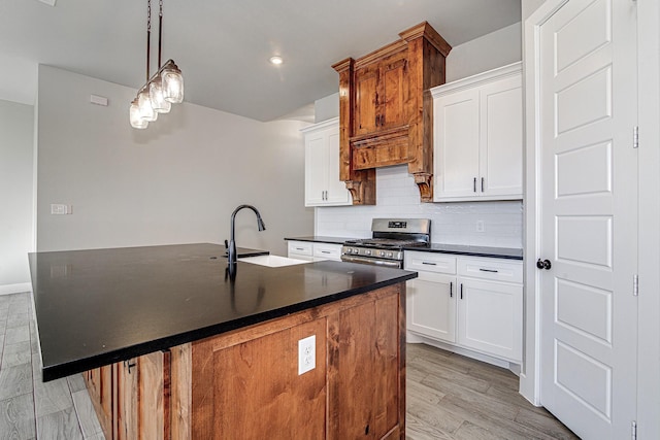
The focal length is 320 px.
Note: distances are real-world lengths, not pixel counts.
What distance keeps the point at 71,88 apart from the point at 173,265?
132 inches

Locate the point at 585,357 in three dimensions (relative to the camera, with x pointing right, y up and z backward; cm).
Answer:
(135, -73, -171)

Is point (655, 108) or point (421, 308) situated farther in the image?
point (421, 308)

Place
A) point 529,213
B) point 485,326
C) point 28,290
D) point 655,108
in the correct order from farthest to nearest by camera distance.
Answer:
point 28,290
point 485,326
point 529,213
point 655,108

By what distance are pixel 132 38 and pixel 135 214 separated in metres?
2.13

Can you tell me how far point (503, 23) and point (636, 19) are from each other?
163 centimetres

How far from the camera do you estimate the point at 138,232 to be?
426 cm

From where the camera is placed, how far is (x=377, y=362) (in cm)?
144

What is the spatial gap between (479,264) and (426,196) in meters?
0.89

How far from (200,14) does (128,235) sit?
2864 millimetres

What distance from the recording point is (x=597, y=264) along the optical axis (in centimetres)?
164

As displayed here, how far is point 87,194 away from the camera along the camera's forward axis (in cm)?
383

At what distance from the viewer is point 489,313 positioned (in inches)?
97.4

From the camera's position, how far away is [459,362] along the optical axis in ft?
8.79

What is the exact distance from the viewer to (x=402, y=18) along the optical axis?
2762 millimetres

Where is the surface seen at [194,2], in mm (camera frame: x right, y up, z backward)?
(-1069, 1716, -2535)

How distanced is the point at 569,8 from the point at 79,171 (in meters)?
4.77

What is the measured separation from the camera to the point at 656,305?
1.34m

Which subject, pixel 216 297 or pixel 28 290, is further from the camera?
pixel 28 290

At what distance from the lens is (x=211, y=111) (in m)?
5.00

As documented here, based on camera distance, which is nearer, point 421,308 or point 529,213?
point 529,213

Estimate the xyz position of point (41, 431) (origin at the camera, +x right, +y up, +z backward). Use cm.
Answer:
(-163, -119, -182)

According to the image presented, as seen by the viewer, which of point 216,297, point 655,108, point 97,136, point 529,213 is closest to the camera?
point 216,297
